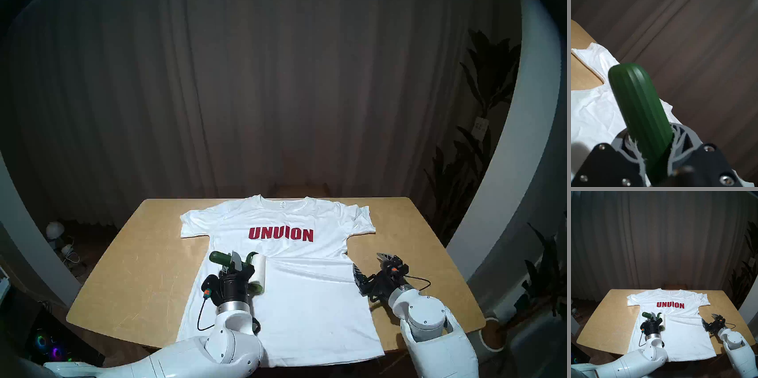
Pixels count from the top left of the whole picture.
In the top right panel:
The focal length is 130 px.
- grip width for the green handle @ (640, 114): 29 mm
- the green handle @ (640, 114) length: 72 mm
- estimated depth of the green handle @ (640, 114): 87 mm
